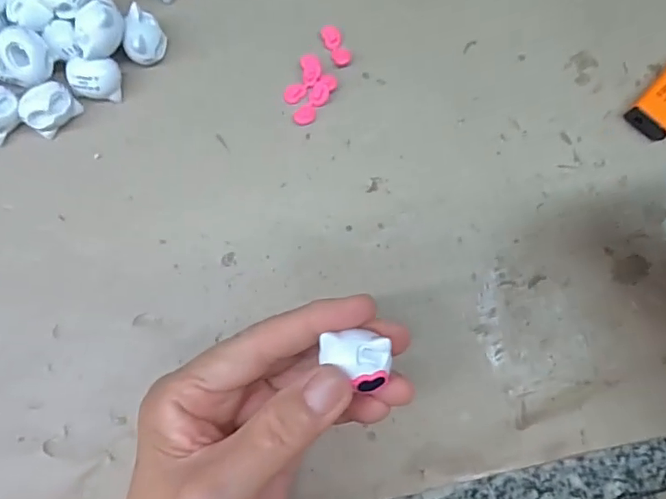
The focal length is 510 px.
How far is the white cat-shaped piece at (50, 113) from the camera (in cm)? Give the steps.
Opposite edges: (26, 124), (67, 88)
Actual span ≈ 2.8 cm
Span in pixels = √((67 - 26)² + (124 - 88)²) = 55 px
Distance from the camera = focal length × actual span / span in pixels = 510 × 2.8 / 55 = 26.0 cm
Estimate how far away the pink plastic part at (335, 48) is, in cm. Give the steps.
Opposite edges: (325, 25), (346, 66)
Actual span ≈ 2.4 cm
Span in pixels = √((346 - 325)² + (66 - 25)²) = 46 px
Distance from the camera = focal length × actual span / span in pixels = 510 × 2.4 / 46 = 26.6 cm
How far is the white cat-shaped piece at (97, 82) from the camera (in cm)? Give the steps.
Opposite edges: (65, 77), (121, 77)
Actual span ≈ 2.9 cm
Span in pixels = 121 - 65 = 56 px
Distance from the camera = focal length × actual span / span in pixels = 510 × 2.9 / 56 = 26.4 cm
